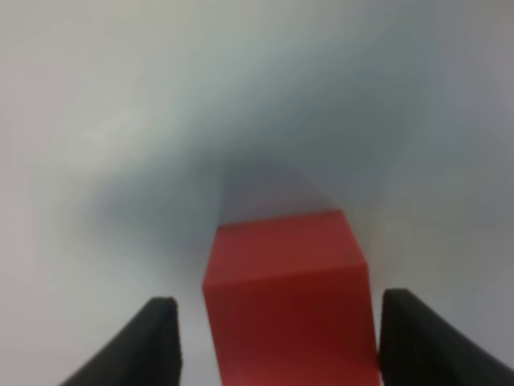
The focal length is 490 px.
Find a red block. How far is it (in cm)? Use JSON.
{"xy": [287, 299], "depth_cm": 12.1}
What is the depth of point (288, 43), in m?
0.148
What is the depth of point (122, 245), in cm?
16.1
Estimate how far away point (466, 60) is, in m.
0.154
